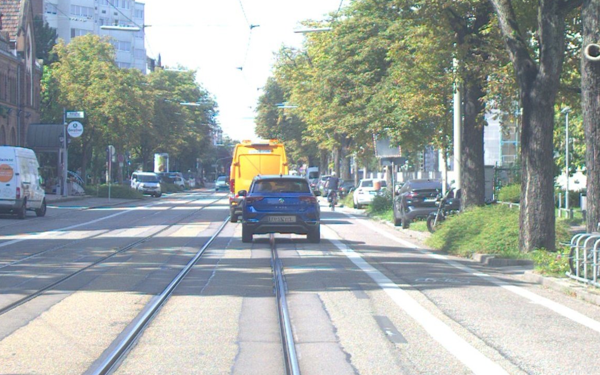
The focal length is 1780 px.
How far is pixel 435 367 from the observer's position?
14.1 m

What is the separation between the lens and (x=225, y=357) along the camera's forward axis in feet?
48.1

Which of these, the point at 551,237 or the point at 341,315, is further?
the point at 551,237

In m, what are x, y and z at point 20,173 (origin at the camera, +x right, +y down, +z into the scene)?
(-9.98, -0.50, 63.48)

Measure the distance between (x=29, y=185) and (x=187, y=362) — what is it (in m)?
50.1

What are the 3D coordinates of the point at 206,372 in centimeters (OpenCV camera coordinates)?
(-70, 138, 1340)

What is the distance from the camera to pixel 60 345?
1549cm

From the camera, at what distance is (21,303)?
20.1 m

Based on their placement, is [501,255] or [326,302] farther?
[501,255]

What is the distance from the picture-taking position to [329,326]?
58.3 feet

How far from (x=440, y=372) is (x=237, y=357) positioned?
1.83 metres

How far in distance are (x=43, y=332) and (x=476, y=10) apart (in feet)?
93.8

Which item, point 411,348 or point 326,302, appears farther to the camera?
point 326,302

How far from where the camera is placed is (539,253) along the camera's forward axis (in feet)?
107

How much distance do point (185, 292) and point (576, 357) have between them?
8678mm

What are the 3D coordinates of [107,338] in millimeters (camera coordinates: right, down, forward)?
(-1745, 1360, 16165)

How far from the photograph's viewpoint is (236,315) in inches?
746

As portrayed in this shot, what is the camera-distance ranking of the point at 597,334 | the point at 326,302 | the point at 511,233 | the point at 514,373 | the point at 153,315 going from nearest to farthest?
the point at 514,373
the point at 597,334
the point at 153,315
the point at 326,302
the point at 511,233

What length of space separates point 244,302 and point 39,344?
5484mm

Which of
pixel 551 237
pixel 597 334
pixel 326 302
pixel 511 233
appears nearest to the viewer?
pixel 597 334

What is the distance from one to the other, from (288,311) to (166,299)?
2.45 metres

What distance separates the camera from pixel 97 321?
17889mm

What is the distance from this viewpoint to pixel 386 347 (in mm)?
15561
